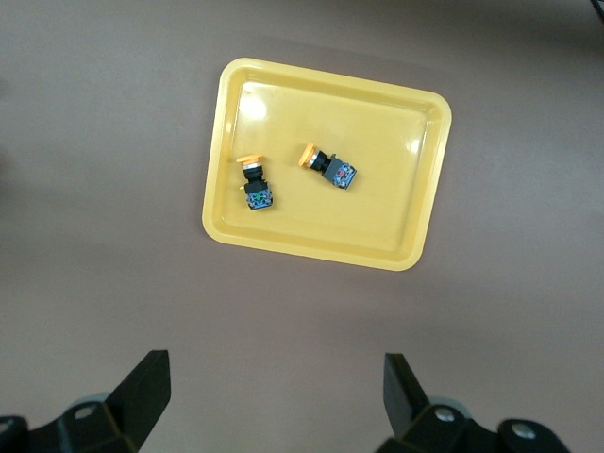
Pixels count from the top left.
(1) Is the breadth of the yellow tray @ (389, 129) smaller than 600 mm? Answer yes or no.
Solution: Yes
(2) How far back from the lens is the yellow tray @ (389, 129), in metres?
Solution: Looks like 0.550 m.
